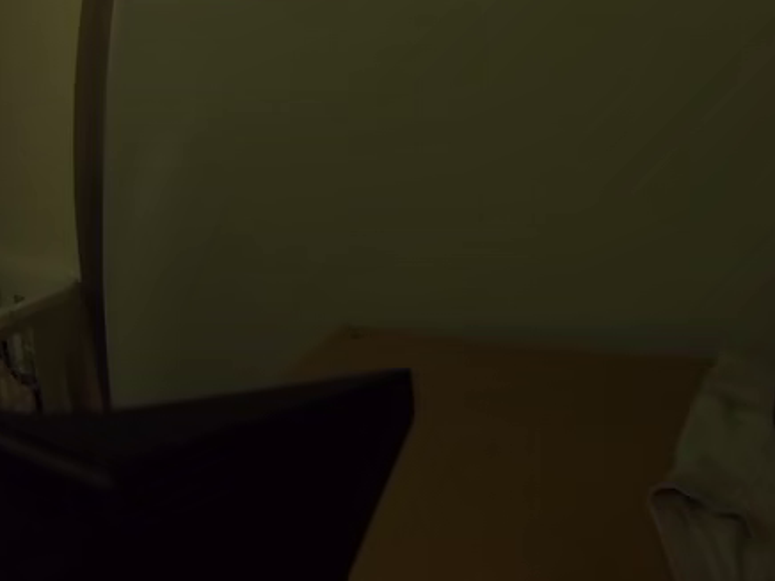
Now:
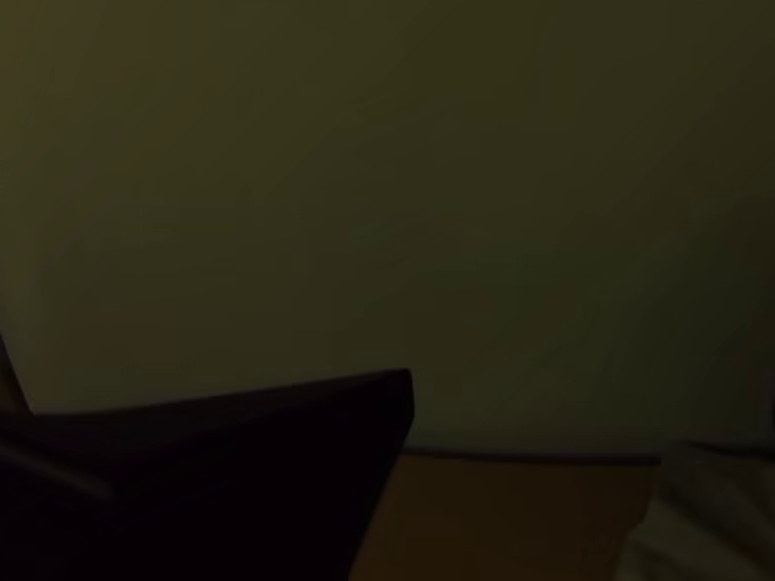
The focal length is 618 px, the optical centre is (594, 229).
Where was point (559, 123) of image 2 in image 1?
[640, 7]
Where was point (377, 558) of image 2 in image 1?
[452, 384]
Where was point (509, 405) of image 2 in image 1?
[588, 273]
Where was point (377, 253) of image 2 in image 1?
[496, 109]
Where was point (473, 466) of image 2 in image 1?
[549, 345]
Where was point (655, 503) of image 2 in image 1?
[721, 367]
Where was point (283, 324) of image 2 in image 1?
[400, 180]
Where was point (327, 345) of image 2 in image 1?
[436, 203]
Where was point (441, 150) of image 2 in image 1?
[556, 24]
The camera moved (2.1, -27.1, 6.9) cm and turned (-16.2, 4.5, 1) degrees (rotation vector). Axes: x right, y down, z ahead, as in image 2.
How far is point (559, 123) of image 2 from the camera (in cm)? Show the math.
Same point in image 1: (640, 7)
Lens distortion: too large to triangulate
Depth ≈ 38.2 cm
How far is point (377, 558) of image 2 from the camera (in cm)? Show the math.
Same point in image 1: (452, 384)
Lens distortion: too large to triangulate
Depth ≈ 41.7 cm
